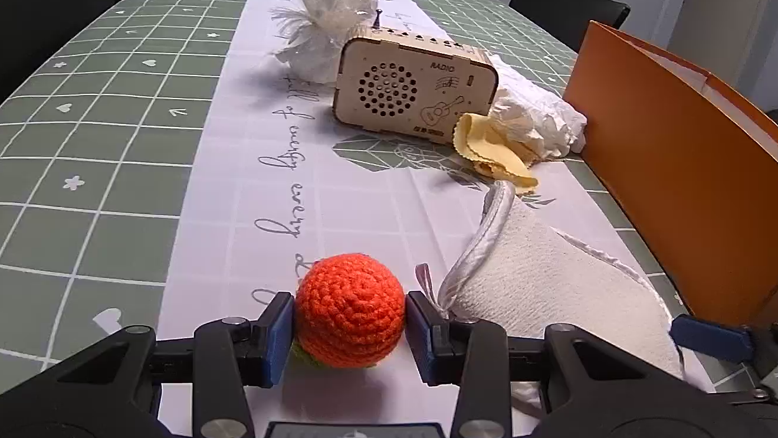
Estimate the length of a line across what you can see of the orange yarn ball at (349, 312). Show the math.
Actual size: about 3.8 cm
Opposite edges: (349, 254), (349, 367)
Apparent size = 367 - 254 = 113 px
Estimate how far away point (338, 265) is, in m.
0.15
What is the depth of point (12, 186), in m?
0.22
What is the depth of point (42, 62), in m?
0.37
